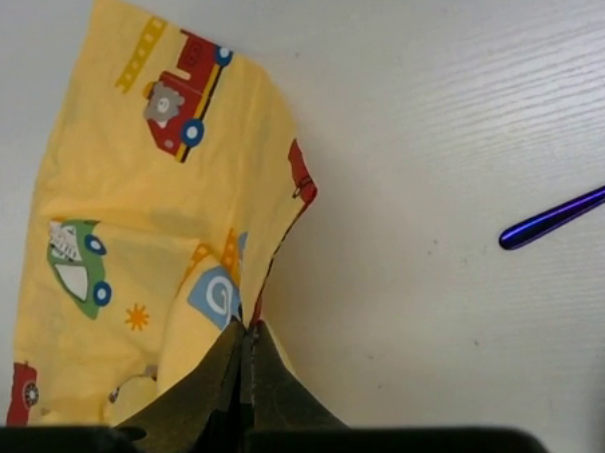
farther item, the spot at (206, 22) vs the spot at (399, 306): the spot at (206, 22)
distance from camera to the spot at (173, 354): 11.9 inches
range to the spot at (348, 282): 12.2 inches
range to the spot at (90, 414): 14.7 inches
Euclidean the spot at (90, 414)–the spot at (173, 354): 5.0 inches
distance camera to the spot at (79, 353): 15.0 inches
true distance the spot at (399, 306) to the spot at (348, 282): 1.3 inches
